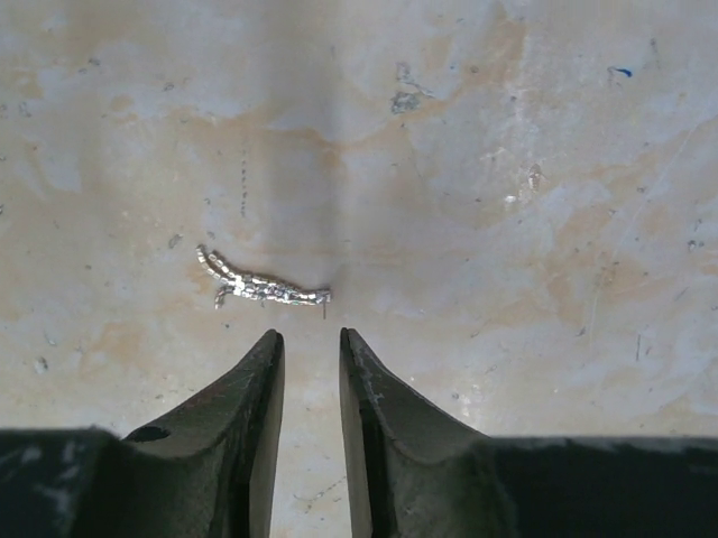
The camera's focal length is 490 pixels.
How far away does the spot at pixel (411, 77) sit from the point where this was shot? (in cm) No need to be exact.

That's 14 cm.

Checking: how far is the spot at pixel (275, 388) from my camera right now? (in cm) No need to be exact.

I'd estimate 13 cm.

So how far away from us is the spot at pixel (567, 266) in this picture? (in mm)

Maybe 162 mm.

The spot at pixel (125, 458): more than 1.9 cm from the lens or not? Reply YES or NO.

YES

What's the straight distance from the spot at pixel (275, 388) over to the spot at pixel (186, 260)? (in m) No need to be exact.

Straight line: 0.06 m.

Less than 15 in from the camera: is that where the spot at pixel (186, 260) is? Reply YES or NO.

YES

